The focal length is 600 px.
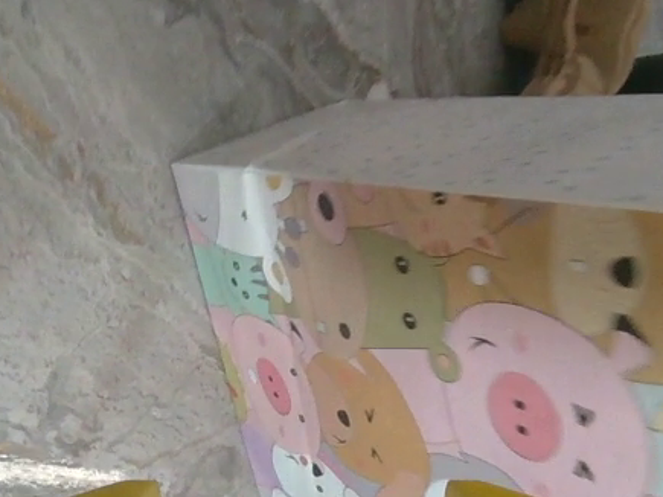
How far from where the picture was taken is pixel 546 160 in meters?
0.162

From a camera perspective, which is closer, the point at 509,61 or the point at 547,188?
the point at 547,188

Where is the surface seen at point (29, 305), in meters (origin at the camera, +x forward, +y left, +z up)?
(0.217, 0.114, -0.021)

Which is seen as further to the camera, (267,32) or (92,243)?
(267,32)

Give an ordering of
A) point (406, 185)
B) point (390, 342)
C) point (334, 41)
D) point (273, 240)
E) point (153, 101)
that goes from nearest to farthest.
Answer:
1. point (406, 185)
2. point (390, 342)
3. point (273, 240)
4. point (153, 101)
5. point (334, 41)

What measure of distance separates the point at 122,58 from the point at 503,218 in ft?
0.534

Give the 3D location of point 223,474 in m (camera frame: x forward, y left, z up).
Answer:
(0.297, 0.055, -0.116)

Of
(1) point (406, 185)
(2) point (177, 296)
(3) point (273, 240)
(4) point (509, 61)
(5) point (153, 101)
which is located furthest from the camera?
(4) point (509, 61)

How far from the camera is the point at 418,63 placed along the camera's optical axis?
0.358 metres

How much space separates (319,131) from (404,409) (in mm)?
120

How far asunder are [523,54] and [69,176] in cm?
33.3

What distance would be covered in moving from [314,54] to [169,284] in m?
0.134

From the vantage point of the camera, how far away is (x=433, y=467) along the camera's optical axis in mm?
196

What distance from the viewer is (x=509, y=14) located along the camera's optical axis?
412 mm

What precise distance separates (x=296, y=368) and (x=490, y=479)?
0.089m

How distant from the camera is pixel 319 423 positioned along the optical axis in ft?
0.787

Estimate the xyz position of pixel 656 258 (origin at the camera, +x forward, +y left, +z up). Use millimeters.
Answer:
(123, -65, -2)

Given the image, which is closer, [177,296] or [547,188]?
[547,188]

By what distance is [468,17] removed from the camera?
38.7 centimetres

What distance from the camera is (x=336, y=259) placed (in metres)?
0.194

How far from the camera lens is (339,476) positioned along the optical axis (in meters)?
0.244

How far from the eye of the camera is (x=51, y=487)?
23.2 centimetres

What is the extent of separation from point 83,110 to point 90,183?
27mm
